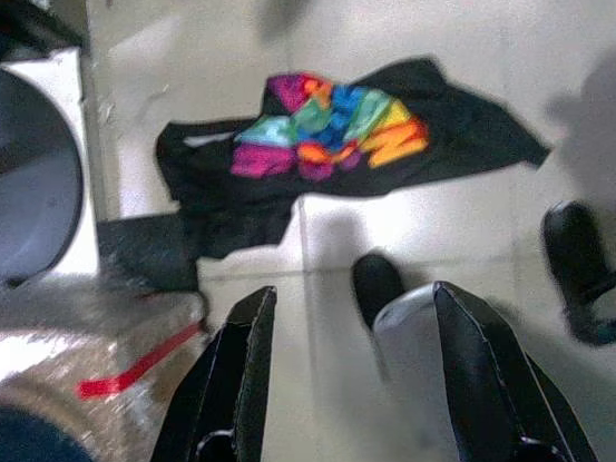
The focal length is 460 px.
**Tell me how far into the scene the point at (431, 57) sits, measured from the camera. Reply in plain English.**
The point at (431, 57) is at a depth of 60.6 centimetres.

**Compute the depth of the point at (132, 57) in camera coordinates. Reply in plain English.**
In this image, the depth of the point at (132, 57) is roughly 63.5 centimetres.

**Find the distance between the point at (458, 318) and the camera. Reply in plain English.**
The point at (458, 318) lies at roughly 9.5 centimetres from the camera.

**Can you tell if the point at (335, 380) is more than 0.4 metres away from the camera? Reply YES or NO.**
YES

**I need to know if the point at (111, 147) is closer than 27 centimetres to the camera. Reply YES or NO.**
NO

